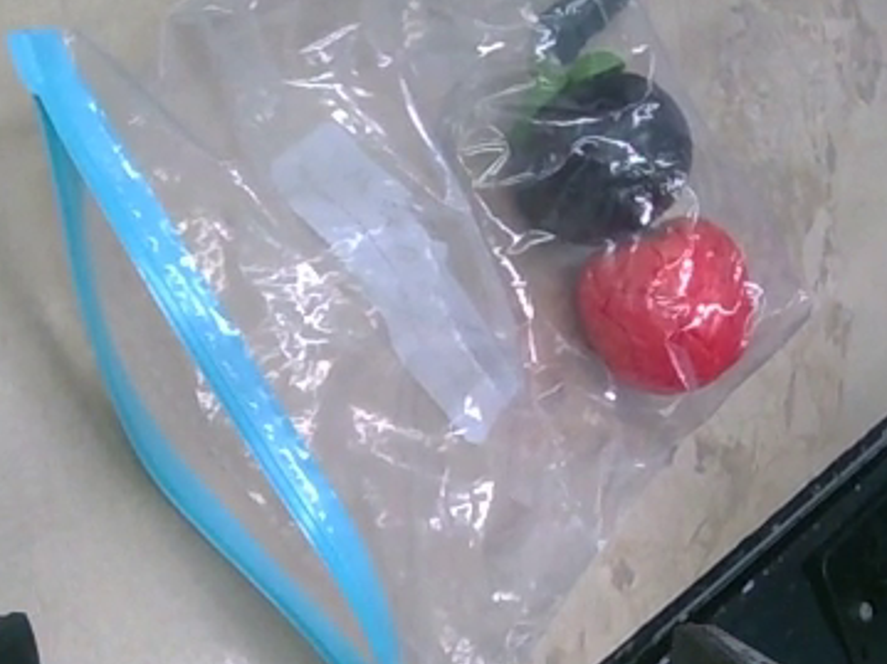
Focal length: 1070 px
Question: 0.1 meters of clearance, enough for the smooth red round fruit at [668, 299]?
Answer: yes

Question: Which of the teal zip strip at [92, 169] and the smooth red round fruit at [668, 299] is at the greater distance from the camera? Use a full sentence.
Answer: Comparing how far the teal zip strip at [92, 169] and the smooth red round fruit at [668, 299] are from the camera, the farther is the smooth red round fruit.

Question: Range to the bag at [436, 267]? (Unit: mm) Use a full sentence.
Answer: From where the picture was taken, the bag at [436, 267] is about 387 millimeters away.

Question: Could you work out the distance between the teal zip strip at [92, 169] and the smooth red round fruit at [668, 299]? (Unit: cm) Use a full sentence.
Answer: The direct distance between the teal zip strip at [92, 169] and the smooth red round fruit at [668, 299] works out to 22.2 centimeters.

